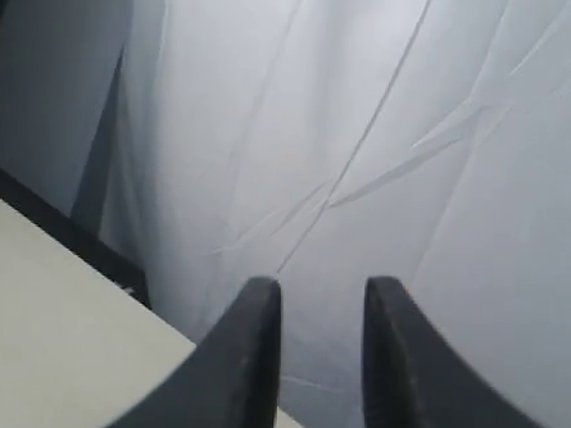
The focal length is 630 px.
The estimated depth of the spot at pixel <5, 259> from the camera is 82.4 centimeters.
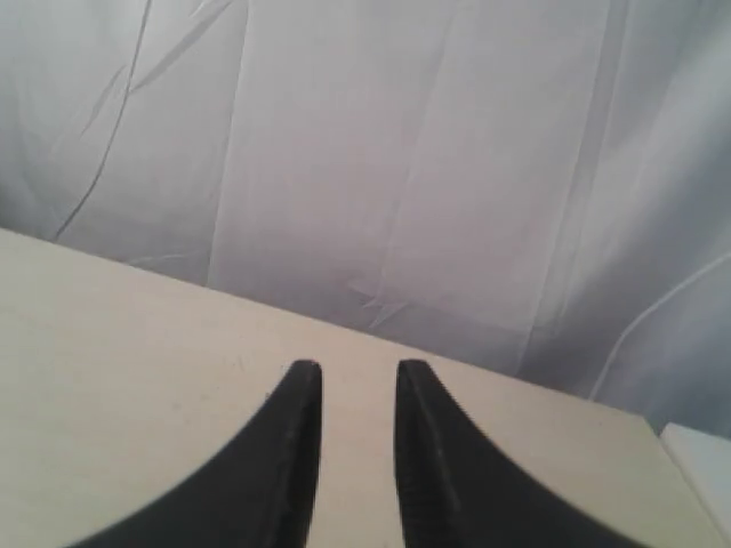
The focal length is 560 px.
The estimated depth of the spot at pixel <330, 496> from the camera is 43.8 centimeters.
